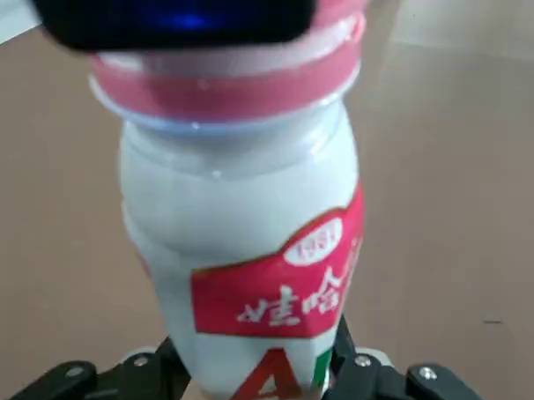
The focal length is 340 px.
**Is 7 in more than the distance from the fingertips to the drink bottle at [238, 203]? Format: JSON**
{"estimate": true}

